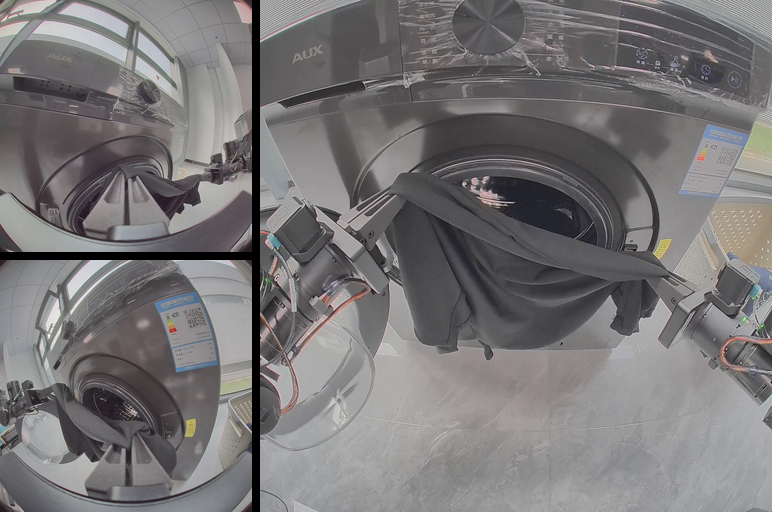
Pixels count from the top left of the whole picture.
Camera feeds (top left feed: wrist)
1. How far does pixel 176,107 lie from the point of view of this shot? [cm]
28.3cm
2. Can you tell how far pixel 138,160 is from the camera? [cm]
19.8cm
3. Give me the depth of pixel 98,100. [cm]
12.3cm
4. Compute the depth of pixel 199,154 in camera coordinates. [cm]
164.0cm
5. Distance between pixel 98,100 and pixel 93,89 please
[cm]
1.8cm
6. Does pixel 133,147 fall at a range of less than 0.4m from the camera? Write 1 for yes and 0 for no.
1
